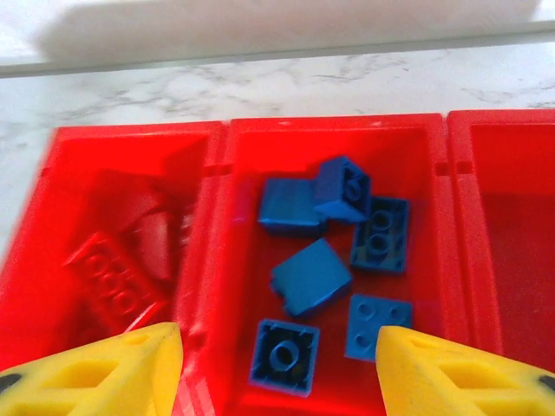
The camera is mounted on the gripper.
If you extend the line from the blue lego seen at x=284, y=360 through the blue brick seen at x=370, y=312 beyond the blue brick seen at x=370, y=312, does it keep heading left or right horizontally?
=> right
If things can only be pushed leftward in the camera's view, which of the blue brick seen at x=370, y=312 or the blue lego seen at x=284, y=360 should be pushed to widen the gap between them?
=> the blue lego
